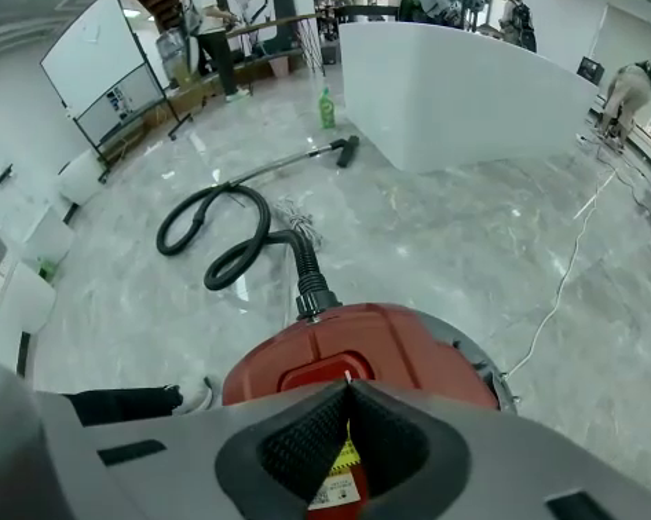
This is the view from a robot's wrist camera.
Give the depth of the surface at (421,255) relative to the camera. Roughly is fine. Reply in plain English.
Relative to the camera, the surface at (421,255) sits at a depth of 0.62 m.
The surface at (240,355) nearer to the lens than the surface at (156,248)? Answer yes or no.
yes
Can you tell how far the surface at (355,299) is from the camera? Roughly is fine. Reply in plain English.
The estimated depth of the surface at (355,299) from the camera is 0.59 m.
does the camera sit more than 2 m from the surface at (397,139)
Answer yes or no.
no
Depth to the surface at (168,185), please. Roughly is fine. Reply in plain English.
As far as I can tell, the surface at (168,185) is 1.22 m from the camera.
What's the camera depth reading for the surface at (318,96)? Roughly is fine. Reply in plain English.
Relative to the camera, the surface at (318,96) sits at a depth of 1.60 m.
